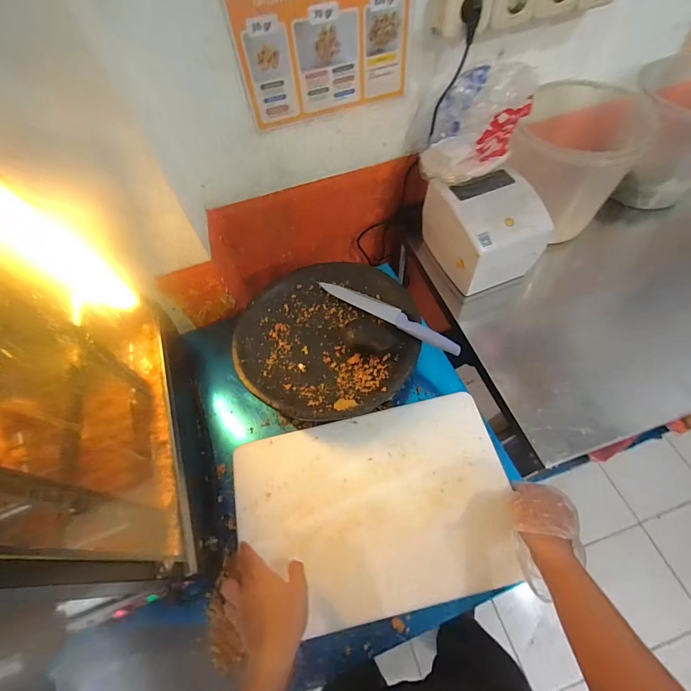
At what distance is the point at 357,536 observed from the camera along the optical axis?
1.916 ft

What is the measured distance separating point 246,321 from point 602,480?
1471 millimetres

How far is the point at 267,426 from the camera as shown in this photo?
0.70 metres

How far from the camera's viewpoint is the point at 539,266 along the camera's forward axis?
0.96 metres

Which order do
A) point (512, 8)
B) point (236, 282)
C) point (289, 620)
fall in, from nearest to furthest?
point (289, 620) → point (512, 8) → point (236, 282)

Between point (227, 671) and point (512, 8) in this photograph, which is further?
point (512, 8)

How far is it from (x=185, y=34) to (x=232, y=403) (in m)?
0.62

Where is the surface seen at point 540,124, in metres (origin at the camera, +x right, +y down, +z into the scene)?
(0.474, -0.535, 0.884)

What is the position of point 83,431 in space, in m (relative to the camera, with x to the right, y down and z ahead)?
(-0.385, 0.127, 0.536)

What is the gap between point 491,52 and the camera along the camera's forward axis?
0.70 m

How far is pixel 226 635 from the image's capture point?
0.54 meters

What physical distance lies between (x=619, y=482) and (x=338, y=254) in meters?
1.35

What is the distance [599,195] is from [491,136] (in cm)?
27.6

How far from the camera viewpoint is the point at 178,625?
0.54 meters

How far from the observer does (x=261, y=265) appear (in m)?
0.94

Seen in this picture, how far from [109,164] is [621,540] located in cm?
187.9

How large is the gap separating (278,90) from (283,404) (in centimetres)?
54.6

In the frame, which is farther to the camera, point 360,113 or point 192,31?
point 360,113

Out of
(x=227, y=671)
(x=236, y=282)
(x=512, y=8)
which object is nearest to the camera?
(x=227, y=671)

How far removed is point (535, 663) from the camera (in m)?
1.09

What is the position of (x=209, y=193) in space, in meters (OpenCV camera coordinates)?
(-0.279, -0.311, 0.749)

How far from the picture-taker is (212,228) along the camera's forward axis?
0.80 m

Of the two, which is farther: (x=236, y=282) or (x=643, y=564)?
(x=643, y=564)
